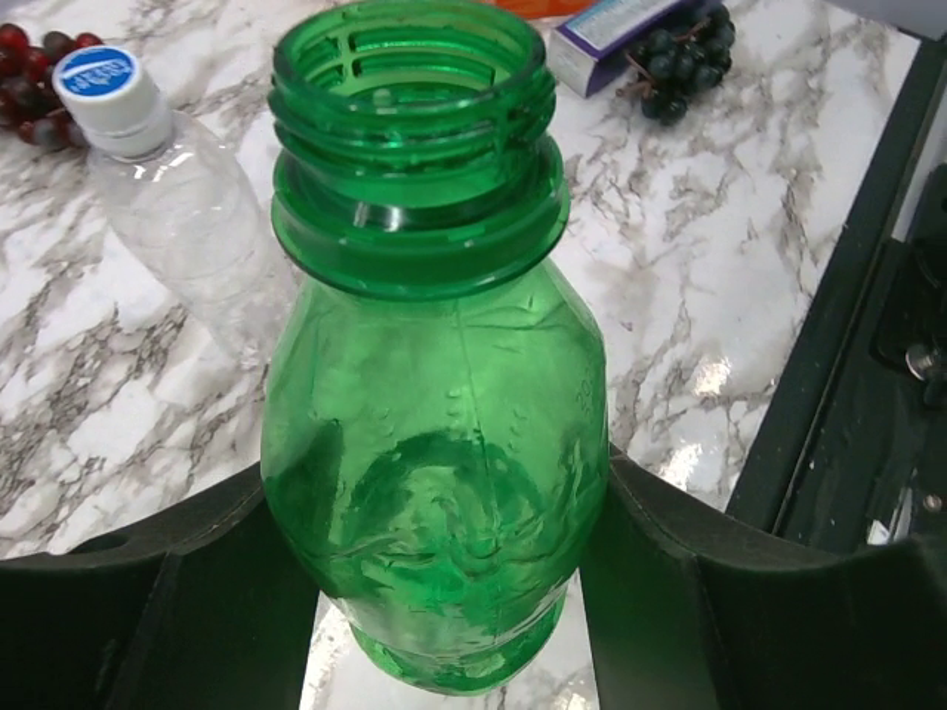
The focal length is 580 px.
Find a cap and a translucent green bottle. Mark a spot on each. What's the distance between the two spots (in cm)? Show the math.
Cap: at (113, 99), depth ≈ 19.9 cm
Translucent green bottle: at (435, 451), depth ≈ 7.1 cm
Difference across the image ≈ 15.9 cm
Depth difference = 19.9 - 7.1 = 12.8 cm
Distance = sqrt(difference across the image^2 + depth difference^2) = sqrt(15.9^2 + 12.8^2) = 20.4 cm
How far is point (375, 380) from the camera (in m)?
0.068
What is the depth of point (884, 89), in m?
0.508
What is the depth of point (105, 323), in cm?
39.3
